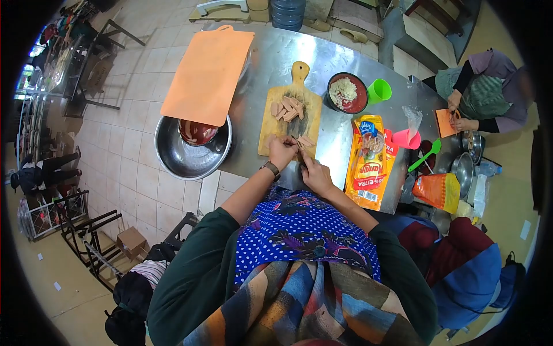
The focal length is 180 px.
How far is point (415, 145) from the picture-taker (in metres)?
0.47

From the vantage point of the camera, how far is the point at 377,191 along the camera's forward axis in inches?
22.79

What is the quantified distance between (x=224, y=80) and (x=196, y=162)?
11.28 inches

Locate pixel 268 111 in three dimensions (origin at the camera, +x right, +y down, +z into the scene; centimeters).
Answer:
(-2.5, -19.2, 55.5)

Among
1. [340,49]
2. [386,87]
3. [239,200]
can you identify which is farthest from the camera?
[340,49]

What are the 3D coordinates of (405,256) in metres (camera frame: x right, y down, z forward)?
(0.267, 0.177, 0.261)

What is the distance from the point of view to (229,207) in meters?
0.37

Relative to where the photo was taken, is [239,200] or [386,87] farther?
[386,87]

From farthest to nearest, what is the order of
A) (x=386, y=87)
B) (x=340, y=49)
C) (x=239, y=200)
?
1. (x=340, y=49)
2. (x=386, y=87)
3. (x=239, y=200)

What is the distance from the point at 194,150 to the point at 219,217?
32.4 cm

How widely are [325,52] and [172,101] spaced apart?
0.57 m

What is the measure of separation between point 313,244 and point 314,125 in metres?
0.43

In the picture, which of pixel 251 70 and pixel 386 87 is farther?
pixel 251 70

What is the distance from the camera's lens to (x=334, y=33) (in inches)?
47.59

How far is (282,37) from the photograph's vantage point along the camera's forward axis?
0.54 meters

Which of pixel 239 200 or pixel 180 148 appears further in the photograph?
pixel 180 148

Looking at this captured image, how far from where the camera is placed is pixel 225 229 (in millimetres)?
328

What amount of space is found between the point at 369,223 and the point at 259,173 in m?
0.31

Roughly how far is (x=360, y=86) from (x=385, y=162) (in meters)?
0.29

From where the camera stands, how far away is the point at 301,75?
543 millimetres

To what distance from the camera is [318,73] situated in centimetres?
55.8

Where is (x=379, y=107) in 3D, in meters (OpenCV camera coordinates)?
(0.393, -0.239, 0.560)

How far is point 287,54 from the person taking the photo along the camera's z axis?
55.1 centimetres
